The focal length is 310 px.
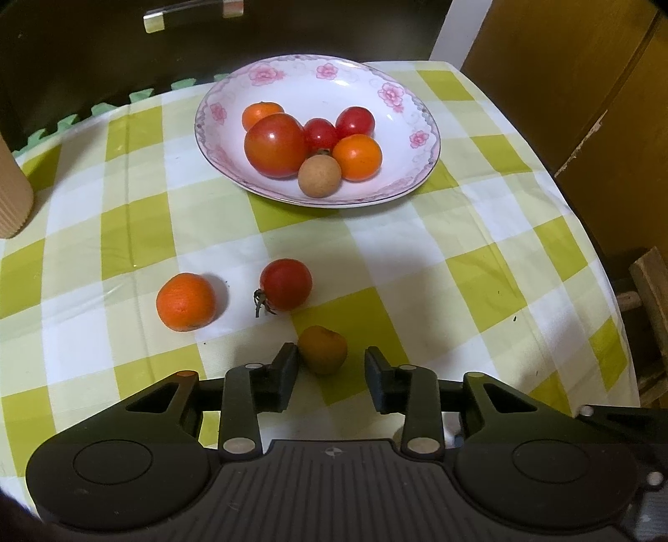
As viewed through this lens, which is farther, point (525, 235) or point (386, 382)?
point (525, 235)

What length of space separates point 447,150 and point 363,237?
13.6 centimetres

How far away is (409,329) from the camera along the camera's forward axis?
18.6 centimetres

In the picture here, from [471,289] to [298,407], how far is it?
5.48 inches

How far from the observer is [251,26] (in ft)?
0.718

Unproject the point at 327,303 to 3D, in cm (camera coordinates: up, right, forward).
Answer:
(-1.3, -0.4, 18.4)

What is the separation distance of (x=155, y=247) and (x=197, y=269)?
0.116ft

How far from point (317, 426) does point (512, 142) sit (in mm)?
337

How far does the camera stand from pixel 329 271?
0.193 metres

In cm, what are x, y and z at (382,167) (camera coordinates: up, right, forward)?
(8.6, 3.7, 22.2)

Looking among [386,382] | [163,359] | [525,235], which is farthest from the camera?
[525,235]

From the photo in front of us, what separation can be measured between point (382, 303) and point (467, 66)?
0.913m

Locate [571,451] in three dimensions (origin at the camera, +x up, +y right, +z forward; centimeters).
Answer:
(-3.8, 5.3, 4.7)

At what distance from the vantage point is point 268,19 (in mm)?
217

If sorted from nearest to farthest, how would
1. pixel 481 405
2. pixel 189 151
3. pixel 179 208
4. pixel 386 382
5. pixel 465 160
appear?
pixel 481 405, pixel 386 382, pixel 179 208, pixel 189 151, pixel 465 160

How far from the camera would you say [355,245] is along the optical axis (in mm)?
202

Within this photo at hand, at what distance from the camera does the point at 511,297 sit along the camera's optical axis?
0.207 meters

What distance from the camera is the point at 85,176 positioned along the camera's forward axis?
0.612ft

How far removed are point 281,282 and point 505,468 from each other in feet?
0.447

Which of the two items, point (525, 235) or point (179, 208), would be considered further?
point (525, 235)

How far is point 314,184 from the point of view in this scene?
185 mm

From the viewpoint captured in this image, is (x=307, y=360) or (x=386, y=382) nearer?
(x=386, y=382)

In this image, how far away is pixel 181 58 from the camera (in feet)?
0.727
